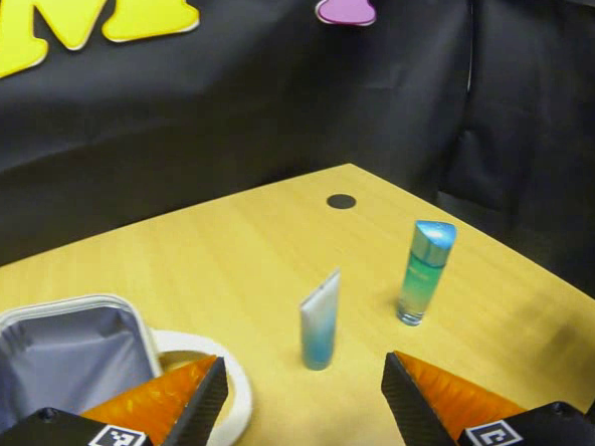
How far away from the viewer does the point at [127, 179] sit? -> 17.4 in
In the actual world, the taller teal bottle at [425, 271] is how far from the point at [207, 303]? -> 9.4 in
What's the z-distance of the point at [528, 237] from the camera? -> 27.7 in
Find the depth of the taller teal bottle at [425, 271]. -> 10.3 in
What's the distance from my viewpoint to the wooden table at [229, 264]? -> 15.9 in
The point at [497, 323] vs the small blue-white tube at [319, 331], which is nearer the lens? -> The small blue-white tube at [319, 331]
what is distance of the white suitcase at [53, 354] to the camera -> 9.4 in
